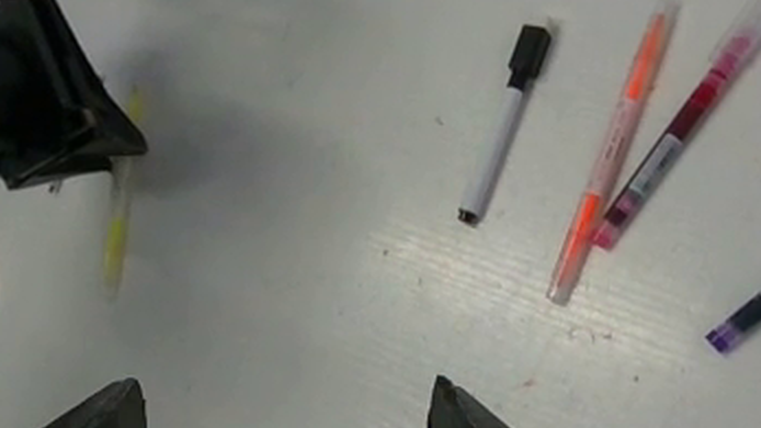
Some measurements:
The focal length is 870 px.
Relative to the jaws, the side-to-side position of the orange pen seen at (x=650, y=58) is 16.2 cm right.
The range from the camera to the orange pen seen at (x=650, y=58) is 40.4 cm.
